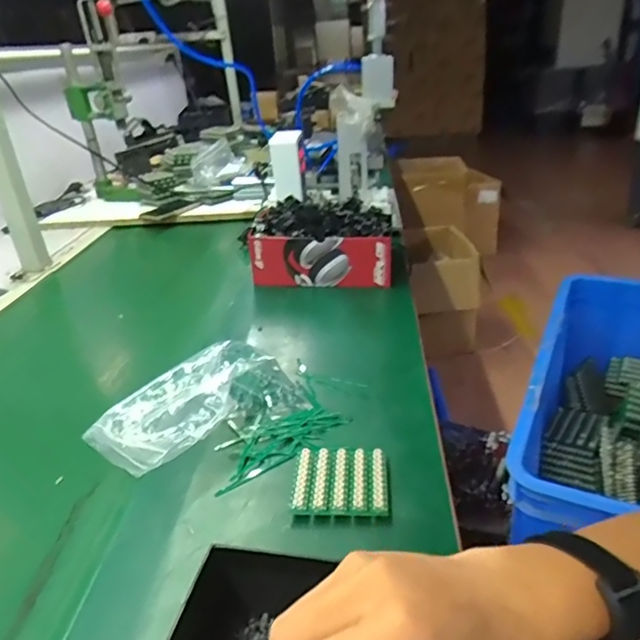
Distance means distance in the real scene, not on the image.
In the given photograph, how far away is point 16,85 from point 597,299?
156.6 cm

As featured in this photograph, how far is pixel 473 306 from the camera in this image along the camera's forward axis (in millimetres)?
1979

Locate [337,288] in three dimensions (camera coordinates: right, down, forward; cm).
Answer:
(3.0, -5.2, 88.8)

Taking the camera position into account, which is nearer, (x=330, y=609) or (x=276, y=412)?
(x=330, y=609)

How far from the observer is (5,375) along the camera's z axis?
2.918 ft

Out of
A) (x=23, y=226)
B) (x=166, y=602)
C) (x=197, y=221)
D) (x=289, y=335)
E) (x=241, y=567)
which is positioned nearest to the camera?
(x=241, y=567)

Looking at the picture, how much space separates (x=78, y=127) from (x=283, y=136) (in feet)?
2.403

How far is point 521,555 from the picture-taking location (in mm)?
266

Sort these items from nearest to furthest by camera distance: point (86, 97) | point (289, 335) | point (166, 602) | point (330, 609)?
point (330, 609) < point (166, 602) < point (289, 335) < point (86, 97)

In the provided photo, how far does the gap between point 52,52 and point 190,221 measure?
0.614m

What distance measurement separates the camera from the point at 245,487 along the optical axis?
51.4cm

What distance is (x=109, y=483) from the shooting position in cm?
53.8

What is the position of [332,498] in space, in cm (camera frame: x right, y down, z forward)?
(1.2, 16.1, 48.0)

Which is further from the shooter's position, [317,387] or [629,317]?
[629,317]

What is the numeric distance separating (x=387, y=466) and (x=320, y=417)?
4.18 inches

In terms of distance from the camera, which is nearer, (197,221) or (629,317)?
(629,317)

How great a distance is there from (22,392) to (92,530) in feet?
1.680

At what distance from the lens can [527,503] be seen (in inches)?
22.13

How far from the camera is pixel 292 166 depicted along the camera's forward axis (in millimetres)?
1060

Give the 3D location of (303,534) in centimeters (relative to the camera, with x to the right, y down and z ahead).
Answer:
(-1.4, 18.5, 46.0)

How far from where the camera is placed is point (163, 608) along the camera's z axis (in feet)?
1.343

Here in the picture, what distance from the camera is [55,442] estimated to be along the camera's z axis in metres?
0.919

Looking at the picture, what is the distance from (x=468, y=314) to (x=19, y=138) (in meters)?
1.598
